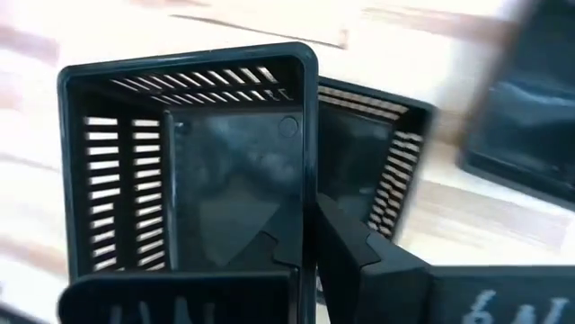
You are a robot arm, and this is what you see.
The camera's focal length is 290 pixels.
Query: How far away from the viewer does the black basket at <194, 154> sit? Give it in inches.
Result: Approximately 7.2 inches.
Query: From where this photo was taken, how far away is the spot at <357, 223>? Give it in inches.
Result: Roughly 3.1 inches.
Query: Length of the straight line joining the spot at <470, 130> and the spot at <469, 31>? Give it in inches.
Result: About 3.0 inches apart.
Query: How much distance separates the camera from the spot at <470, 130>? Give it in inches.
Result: Depth: 9.1 inches.
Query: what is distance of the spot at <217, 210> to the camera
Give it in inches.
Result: It's roughly 7.1 inches from the lens.
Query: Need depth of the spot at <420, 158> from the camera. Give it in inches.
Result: About 7.6 inches from the camera.
